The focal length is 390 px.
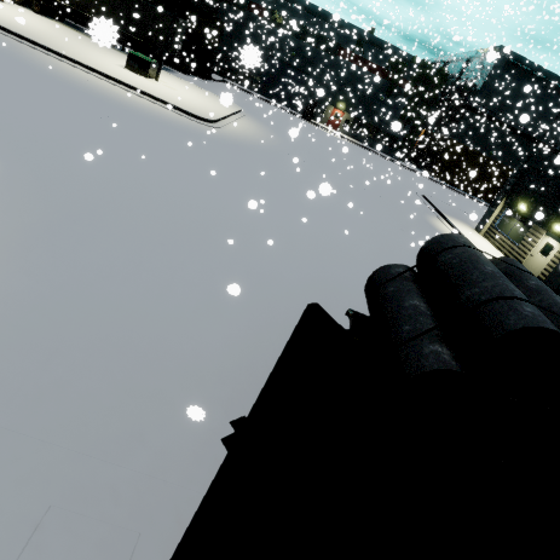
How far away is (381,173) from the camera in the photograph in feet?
104

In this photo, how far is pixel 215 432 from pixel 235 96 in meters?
35.8

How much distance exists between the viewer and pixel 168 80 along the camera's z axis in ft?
81.6

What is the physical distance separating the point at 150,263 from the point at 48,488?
422cm

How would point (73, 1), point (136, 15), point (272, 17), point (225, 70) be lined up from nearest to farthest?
point (136, 15) < point (73, 1) < point (272, 17) < point (225, 70)

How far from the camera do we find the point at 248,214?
1147 cm

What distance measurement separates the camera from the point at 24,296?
5527 mm

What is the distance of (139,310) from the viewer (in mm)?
6225

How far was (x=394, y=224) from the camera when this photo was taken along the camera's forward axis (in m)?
18.2

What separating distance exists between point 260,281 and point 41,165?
5.66 m

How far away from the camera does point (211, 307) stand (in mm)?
7006

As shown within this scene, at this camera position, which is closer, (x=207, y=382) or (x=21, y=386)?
(x=21, y=386)

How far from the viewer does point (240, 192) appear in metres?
12.8

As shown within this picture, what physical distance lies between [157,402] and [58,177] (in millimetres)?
6301

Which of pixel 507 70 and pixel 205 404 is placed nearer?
pixel 205 404

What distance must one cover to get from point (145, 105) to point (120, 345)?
15.6m

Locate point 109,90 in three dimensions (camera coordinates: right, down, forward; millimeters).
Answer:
(-7759, -8696, 17198)

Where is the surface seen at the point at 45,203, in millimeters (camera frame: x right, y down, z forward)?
(-4540, -1511, 7594)

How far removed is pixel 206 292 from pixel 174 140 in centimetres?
968

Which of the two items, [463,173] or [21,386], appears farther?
[463,173]

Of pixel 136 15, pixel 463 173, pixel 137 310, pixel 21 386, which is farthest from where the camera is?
pixel 463 173

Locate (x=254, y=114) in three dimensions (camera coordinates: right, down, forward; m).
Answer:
(-2.04, -13.42, 30.12)

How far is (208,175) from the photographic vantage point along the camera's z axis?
12.9m
